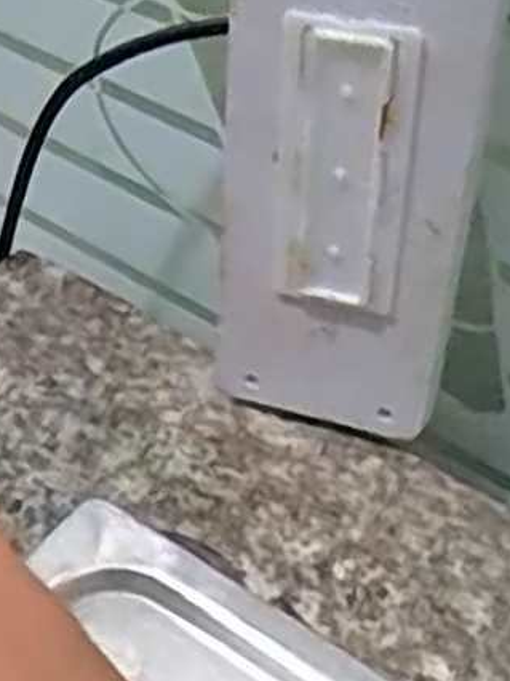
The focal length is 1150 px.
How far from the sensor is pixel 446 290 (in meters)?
0.37

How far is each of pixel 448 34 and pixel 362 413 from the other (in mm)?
144

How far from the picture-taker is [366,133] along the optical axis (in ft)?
1.09

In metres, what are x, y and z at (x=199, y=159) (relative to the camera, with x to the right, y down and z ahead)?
(-0.022, -0.071, 0.445)

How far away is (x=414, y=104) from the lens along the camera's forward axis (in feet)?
1.06

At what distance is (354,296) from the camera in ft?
1.21

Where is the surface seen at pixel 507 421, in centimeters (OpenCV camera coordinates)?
(9.1, 2.8, 42.8)

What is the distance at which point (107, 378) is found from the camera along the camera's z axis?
16.75 inches

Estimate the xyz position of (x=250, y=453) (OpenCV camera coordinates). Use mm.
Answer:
(-2, 38, 405)

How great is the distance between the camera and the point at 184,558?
0.36 metres

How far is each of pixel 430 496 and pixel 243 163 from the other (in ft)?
0.43

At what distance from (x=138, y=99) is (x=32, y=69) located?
60 mm

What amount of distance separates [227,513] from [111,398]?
0.211 ft

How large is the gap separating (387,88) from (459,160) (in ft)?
0.11

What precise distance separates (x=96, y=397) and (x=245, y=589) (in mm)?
96

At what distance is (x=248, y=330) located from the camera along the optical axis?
39.3cm

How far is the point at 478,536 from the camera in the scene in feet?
1.27

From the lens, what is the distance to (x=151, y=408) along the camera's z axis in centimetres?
41.6
